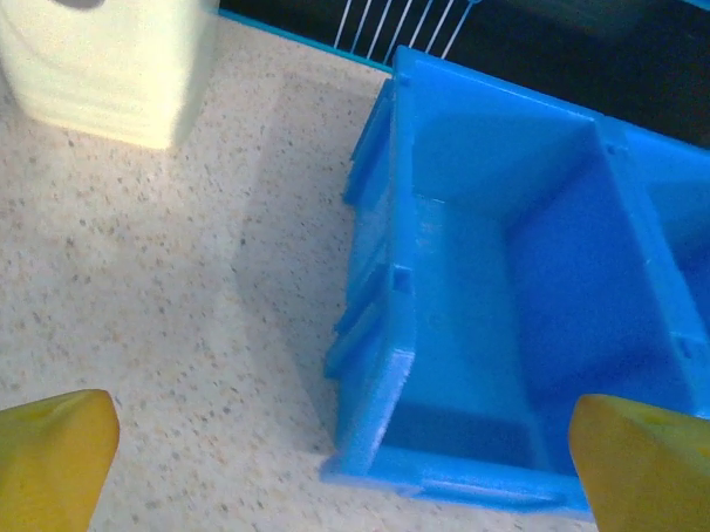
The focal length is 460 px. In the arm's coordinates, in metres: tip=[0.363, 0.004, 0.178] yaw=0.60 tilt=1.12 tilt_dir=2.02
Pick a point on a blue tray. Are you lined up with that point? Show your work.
Blue tray: pixel (403, 263)
Spot straight below the gripper: (239, 508)
Offset right in the picture ~ 0.044 m
Offset up in the picture ~ 0.082 m
Picture right, in the arm's axes = (cos(yaw), sin(yaw)) = (cos(0.60), sin(0.60)) = (0.825, 0.565)
Picture up, in the arm's axes = (-sin(yaw), cos(yaw)) = (-0.565, 0.825)
Move = offset right * picture right + offset up * picture up = 0.044 * (0.825, 0.565) + 0.082 * (-0.565, 0.825) = (-0.010, 0.093) m
Target = tip + move = (0.363, 0.004) + (-0.010, 0.093) = (0.353, 0.097) m
Distance to move = sqrt((-0.010)**2 + 0.093**2) = 0.094 m
Lined up (within 0.02 m)? 0.094 >= 0.02, so no
